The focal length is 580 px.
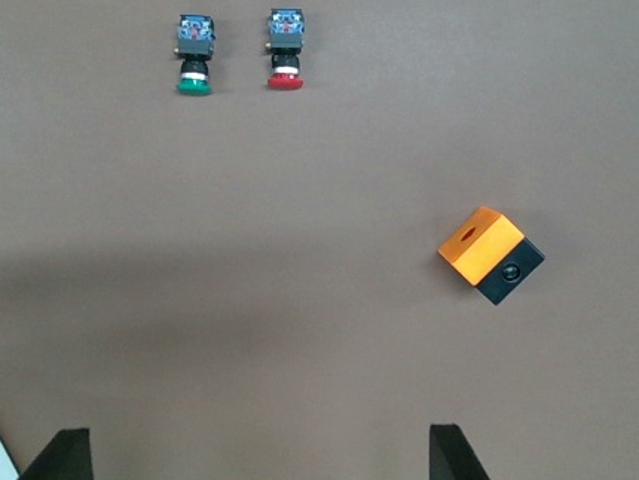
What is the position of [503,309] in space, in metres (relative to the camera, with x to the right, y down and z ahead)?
(0.214, 0.082, 0.682)

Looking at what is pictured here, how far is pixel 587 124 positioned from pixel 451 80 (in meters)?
0.160

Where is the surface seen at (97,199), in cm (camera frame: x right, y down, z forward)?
(-25.6, -4.6, 65.2)

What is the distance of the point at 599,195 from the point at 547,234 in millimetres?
71

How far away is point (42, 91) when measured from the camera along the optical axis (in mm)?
630

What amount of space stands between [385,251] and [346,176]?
98 mm

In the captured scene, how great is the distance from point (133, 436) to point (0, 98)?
16.90 inches

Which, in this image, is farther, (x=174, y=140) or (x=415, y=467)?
(x=415, y=467)

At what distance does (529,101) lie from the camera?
0.638 m

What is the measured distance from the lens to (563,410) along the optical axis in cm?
70.7

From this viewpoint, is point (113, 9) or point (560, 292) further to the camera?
point (560, 292)

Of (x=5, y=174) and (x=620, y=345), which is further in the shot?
(x=620, y=345)

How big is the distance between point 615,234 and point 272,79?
1.399 ft

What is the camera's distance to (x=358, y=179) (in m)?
0.652

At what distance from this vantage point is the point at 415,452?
71.5 cm

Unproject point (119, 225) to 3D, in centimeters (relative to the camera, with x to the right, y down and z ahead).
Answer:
(-23.2, -1.7, 65.8)

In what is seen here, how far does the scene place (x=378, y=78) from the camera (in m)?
0.632

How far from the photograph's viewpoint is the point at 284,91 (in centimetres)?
63.3

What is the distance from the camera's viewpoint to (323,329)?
2.245 ft

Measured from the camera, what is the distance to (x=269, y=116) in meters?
0.638

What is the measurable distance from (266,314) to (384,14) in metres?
0.363
